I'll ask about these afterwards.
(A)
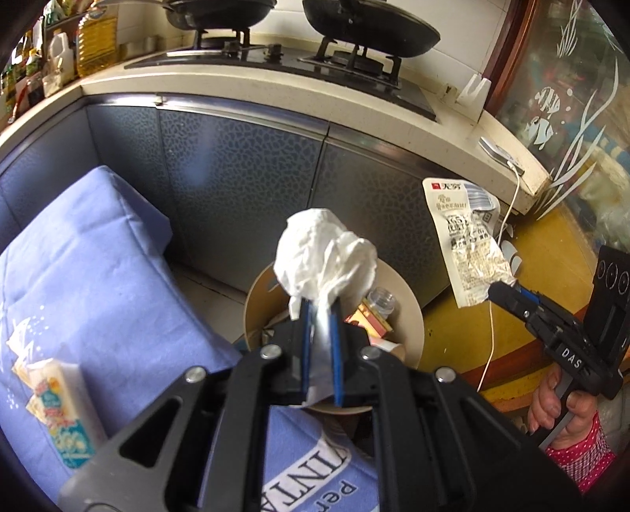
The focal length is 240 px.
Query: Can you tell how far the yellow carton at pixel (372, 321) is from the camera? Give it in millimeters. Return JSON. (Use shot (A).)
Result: {"result_mm": 280}
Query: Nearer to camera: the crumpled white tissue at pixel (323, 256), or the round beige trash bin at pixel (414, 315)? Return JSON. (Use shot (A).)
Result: {"result": "crumpled white tissue"}
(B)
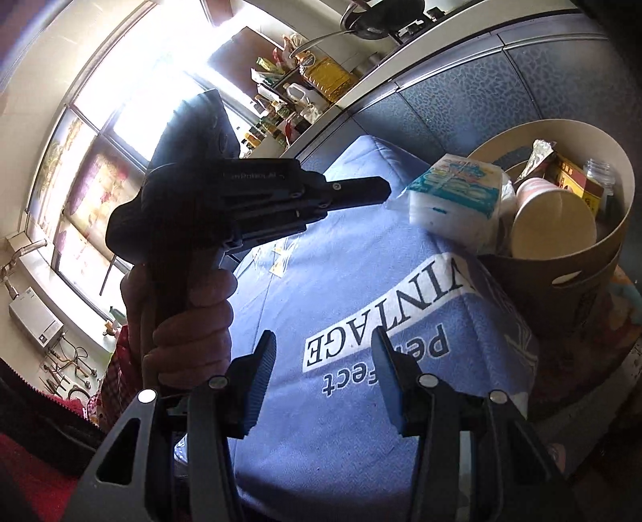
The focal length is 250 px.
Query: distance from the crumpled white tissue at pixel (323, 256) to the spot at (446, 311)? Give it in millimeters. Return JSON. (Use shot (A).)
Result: {"result_mm": 550}
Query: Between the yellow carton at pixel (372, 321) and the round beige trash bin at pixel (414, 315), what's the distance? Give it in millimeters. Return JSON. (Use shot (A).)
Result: {"result_mm": 62}
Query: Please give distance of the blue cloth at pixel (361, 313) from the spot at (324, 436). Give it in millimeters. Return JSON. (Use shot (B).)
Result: {"result_mm": 98}
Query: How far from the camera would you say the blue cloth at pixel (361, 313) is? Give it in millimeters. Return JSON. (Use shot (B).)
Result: {"result_mm": 191}
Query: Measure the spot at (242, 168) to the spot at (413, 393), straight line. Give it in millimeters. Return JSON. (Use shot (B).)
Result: {"result_mm": 122}
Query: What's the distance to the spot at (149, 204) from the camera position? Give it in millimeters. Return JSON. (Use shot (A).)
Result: {"result_mm": 400}
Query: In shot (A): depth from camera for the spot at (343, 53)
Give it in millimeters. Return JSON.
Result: {"result_mm": 431}
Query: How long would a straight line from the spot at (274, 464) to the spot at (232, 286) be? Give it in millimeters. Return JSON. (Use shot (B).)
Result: {"result_mm": 148}
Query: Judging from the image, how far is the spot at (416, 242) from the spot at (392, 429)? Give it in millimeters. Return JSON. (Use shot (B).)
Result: {"result_mm": 127}
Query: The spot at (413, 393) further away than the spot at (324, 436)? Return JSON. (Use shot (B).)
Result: {"result": false}
